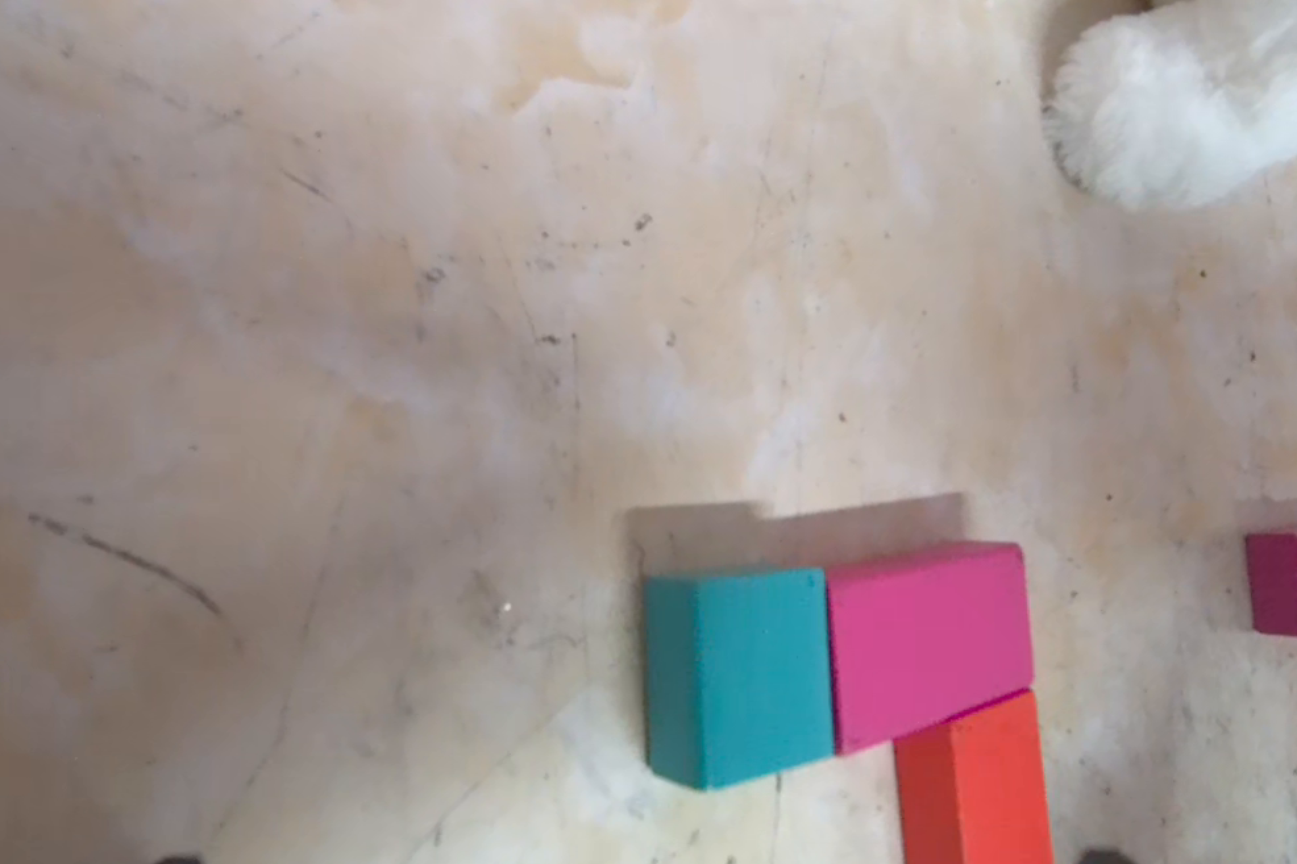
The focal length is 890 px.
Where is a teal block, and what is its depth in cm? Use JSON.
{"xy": [739, 630], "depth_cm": 14.0}
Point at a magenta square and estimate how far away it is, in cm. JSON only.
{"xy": [931, 624], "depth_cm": 16.7}
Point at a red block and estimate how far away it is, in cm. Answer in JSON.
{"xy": [976, 806], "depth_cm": 17.1}
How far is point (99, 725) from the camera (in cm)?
10.2
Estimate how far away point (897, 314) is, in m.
0.193
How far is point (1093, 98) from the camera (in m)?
0.228
